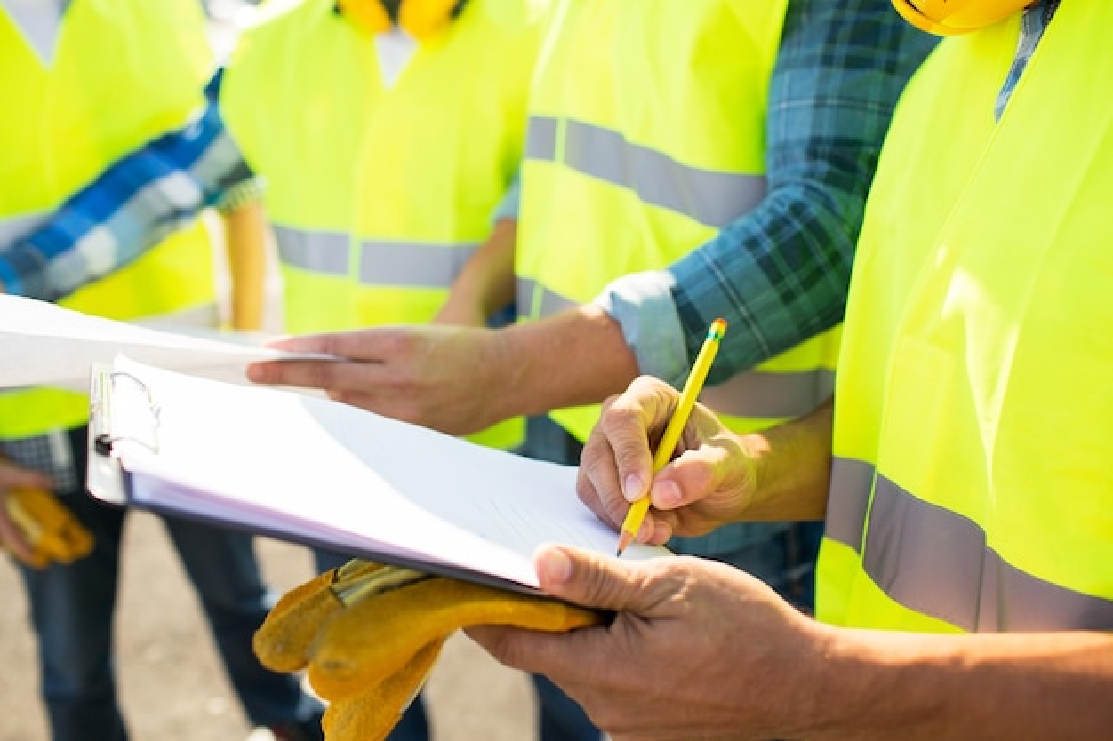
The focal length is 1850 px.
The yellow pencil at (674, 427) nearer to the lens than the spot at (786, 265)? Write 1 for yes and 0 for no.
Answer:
1
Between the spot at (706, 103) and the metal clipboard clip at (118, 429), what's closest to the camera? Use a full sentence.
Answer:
Of the metal clipboard clip at (118, 429) and the spot at (706, 103), the one nearer the lens is the metal clipboard clip at (118, 429).
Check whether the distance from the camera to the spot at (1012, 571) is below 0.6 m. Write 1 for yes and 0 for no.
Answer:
0
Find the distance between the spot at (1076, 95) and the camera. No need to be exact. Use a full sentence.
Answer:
The distance from the camera to the spot at (1076, 95) is 96 cm.
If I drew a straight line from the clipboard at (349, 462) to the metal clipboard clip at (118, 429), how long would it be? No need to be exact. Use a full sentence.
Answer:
A string stretched from the clipboard at (349, 462) to the metal clipboard clip at (118, 429) would measure 13 cm.
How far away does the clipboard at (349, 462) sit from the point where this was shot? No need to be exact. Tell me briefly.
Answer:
The clipboard at (349, 462) sits 97 cm from the camera.
